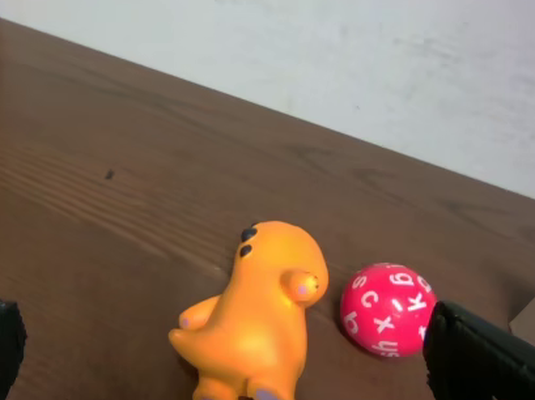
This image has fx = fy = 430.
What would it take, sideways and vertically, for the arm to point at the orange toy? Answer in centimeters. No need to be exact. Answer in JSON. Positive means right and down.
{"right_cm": 1, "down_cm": 10}
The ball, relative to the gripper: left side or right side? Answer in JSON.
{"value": "right"}
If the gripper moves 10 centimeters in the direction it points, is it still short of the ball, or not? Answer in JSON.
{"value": true}
